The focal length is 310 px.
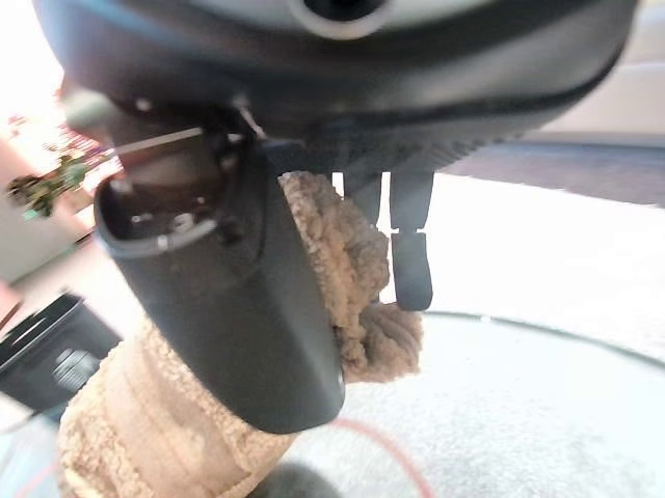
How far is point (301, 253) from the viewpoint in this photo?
0.225 feet

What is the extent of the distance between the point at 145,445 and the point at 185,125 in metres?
0.113

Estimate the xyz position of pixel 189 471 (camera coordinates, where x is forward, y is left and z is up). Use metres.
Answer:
(0.105, 0.049, -0.073)

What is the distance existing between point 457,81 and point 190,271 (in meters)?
0.050

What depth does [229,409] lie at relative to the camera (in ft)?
0.246

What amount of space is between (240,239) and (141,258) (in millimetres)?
16

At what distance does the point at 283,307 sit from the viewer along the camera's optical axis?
0.060 metres

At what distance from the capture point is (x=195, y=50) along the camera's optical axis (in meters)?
0.041

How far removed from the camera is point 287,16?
39 mm

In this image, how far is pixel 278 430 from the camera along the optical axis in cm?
8.1

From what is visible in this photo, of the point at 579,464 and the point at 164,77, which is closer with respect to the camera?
the point at 164,77

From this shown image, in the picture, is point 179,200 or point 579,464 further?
point 579,464

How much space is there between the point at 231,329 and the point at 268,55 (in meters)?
0.046

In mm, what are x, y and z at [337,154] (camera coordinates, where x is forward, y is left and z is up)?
(66, -1, 22)

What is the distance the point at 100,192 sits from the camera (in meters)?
0.053

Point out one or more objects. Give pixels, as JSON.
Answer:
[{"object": "cloth", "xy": [157, 416]}]

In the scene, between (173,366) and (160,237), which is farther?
(173,366)

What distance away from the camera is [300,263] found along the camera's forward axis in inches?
2.63
